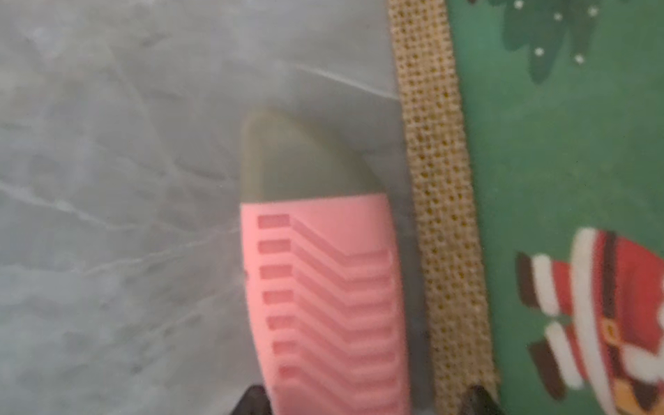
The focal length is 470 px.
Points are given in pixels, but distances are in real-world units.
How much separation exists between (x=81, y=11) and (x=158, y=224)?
0.05m

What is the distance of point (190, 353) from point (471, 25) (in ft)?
0.33

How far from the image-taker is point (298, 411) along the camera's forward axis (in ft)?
0.32

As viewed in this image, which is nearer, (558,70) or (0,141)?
(558,70)

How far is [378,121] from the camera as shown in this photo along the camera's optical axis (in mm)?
118

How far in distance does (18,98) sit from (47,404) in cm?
6.4

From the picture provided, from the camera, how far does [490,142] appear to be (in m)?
0.11

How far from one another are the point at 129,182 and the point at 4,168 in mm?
27

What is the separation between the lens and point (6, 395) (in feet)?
0.37

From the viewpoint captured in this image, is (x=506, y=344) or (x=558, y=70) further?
(x=506, y=344)

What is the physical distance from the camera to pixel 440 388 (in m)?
0.12

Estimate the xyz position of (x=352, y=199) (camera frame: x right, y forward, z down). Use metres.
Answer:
(0.005, 0.099, -0.002)

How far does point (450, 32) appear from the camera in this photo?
0.12 metres

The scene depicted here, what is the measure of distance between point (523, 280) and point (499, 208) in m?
0.02

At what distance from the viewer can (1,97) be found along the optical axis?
110mm

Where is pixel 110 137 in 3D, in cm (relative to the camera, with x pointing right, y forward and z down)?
(-5.1, 11.3, -1.6)

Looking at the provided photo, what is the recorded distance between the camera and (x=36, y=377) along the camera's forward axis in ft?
0.37

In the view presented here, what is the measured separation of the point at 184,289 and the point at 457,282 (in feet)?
0.21

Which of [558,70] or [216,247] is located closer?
[558,70]

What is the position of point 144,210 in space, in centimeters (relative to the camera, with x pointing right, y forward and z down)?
(-4.3, 11.4, 0.0)

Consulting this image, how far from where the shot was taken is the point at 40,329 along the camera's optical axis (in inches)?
4.44
